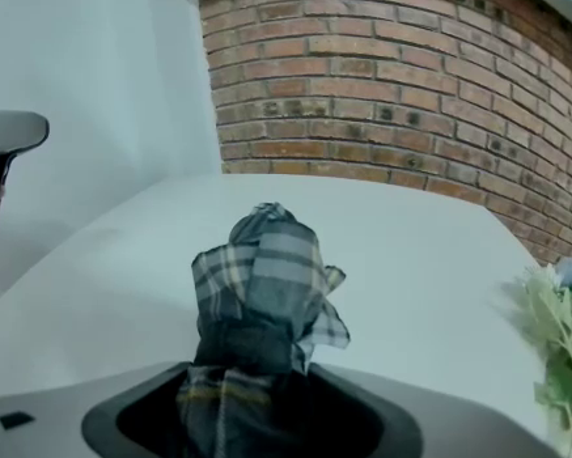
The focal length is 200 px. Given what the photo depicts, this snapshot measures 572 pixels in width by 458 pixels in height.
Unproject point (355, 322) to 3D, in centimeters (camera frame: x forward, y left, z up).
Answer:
(13.6, -5.4, -6.7)

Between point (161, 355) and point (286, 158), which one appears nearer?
point (161, 355)

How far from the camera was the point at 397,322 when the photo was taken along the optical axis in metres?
0.14

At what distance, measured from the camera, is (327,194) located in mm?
353

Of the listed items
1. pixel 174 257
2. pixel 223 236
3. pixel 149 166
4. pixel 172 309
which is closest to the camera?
pixel 172 309

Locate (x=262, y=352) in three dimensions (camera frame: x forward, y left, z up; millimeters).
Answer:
(80, 9, -57)

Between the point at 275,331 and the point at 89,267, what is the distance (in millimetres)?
254

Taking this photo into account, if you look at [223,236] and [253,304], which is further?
[223,236]

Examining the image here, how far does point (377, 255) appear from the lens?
0.21 m

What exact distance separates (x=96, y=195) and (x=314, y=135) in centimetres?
62.1

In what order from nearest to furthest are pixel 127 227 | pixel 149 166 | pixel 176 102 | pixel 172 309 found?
pixel 172 309
pixel 127 227
pixel 176 102
pixel 149 166

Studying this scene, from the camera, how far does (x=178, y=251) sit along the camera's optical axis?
202mm

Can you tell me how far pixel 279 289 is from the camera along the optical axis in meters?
0.10

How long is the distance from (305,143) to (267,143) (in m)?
0.12

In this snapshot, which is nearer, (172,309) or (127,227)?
(172,309)

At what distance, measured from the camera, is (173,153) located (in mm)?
469

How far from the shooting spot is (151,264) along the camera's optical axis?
0.18 m

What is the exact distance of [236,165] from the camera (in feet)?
2.20

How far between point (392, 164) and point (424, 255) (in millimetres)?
466

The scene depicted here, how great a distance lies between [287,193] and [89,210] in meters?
0.47

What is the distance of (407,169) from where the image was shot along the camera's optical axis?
1.904 ft

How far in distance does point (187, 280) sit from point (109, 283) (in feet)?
0.31

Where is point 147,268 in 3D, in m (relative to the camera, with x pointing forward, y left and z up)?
(0.175, 0.147, -0.039)
